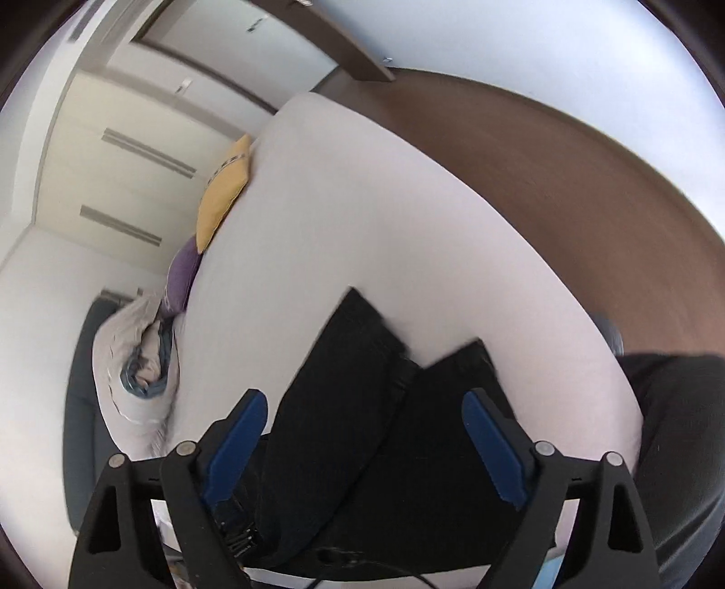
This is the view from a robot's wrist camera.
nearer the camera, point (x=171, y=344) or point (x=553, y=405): point (x=553, y=405)
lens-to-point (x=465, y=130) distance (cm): 101.7
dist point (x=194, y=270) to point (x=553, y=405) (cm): 122.2
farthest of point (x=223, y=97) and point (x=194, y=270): point (x=223, y=97)
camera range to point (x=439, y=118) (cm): 114.9
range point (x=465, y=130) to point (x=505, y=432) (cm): 136.2
